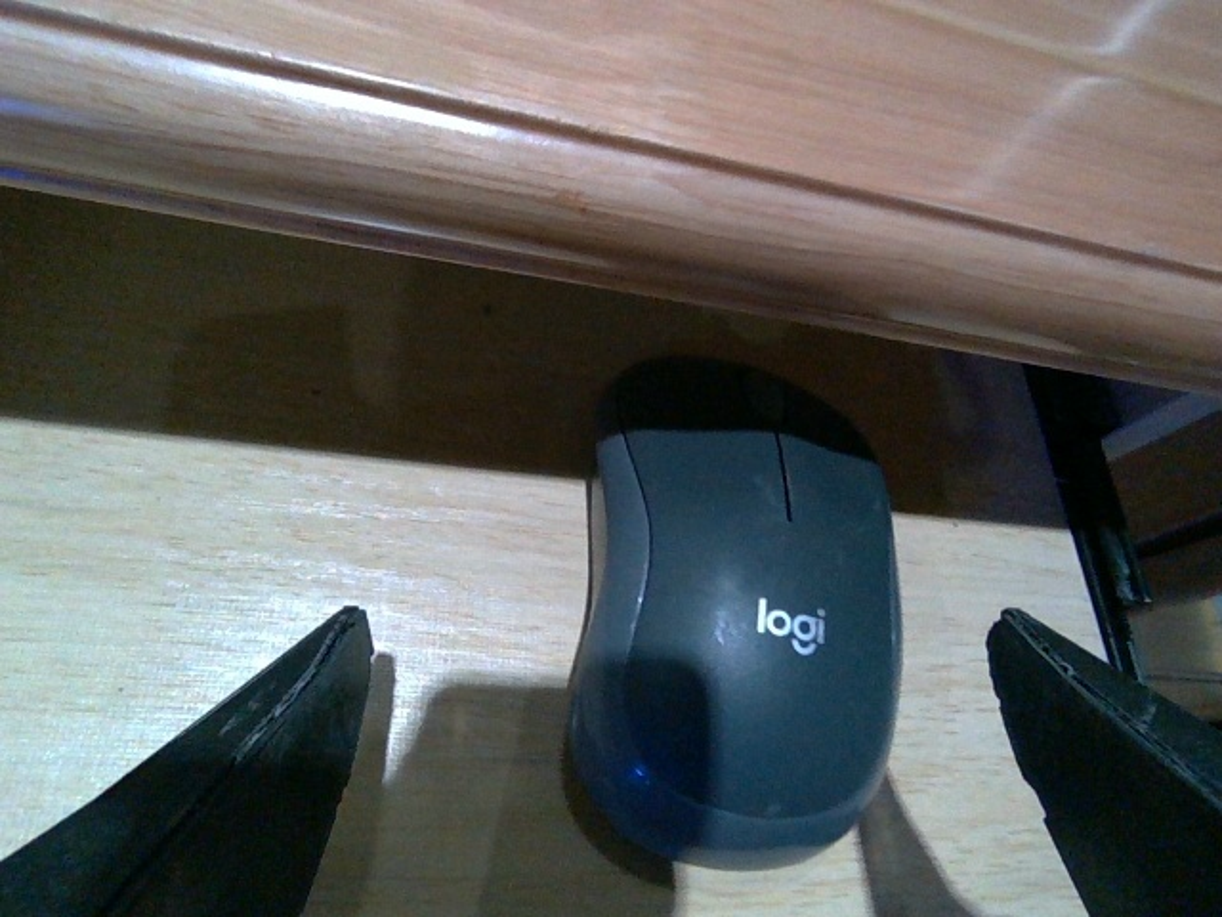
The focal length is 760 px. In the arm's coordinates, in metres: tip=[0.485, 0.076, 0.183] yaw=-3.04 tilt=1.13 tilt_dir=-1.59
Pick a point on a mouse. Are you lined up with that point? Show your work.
Mouse: pixel (736, 633)
Going straight down, the gripper lands at: (639, 673)
Error right in the image ≈ 0.014 m
Error up in the image ≈ 0.006 m
Image right, in the arm's axes = (cos(yaw), sin(yaw)) = (cos(-3.04), sin(-3.04)) = (-0.995, -0.101)
Image up, in the arm's axes = (-sin(yaw), cos(yaw)) = (0.101, -0.995)
Move = error right · image right + error up · image up = 0.014 · (-0.995, -0.101) + 0.006 · (0.101, -0.995) = (-0.013, -0.007) m
New position = tip + move = (0.485, 0.076) + (-0.013, -0.007) = (0.472, 0.069) m
Length of the move = √((-0.013)² + (-0.007)²) = 0.015 m
Lined up (within 0.02 m)? 0.015 < 0.02, so yes
